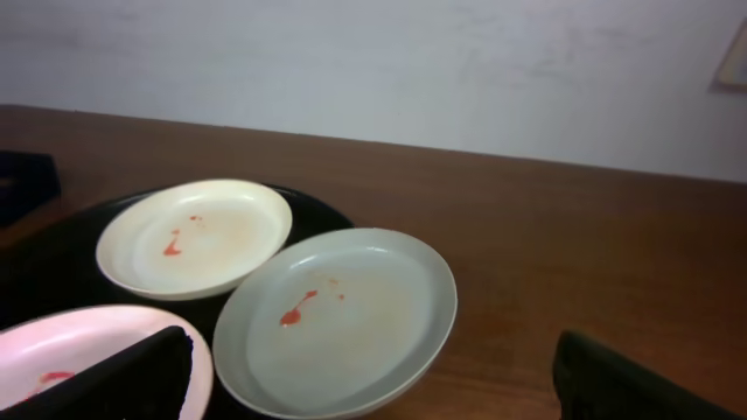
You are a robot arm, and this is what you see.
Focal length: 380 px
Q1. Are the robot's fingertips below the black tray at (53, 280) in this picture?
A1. Yes.

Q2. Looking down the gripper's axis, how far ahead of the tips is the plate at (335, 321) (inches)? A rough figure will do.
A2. 7in.

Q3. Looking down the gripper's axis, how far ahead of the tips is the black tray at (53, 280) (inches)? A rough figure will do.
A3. 9in.

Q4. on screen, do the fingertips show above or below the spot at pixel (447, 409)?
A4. Above.

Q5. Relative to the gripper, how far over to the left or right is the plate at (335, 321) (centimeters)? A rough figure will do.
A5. Left by 3cm.

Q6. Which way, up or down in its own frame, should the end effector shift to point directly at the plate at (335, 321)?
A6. Down.

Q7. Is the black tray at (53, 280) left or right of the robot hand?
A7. Left.

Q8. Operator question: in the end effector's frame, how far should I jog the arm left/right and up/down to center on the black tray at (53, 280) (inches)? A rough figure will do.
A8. Left by 12in and down by 5in.

